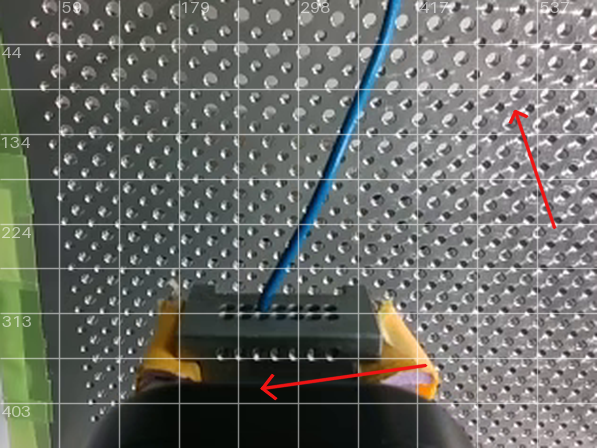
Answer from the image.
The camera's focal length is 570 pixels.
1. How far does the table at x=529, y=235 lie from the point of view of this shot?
That's 43.0 centimeters.
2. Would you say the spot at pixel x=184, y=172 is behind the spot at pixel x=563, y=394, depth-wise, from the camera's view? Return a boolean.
false
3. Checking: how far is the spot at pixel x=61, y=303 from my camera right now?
It's 45.3 centimeters away.
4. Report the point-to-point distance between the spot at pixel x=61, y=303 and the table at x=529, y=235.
Straight line: 36.8 centimeters.
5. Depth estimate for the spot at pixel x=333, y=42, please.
I'd estimate 36.6 centimeters.
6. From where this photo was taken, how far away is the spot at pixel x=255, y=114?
Its depth is about 38.6 centimeters.
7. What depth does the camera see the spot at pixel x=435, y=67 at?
Roughly 37.5 centimeters.
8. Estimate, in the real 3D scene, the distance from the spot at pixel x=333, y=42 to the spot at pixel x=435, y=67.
About 6.8 centimeters.
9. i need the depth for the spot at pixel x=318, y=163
40.2 centimeters.
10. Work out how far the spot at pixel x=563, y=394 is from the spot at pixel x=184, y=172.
Estimated: 37.3 centimeters.
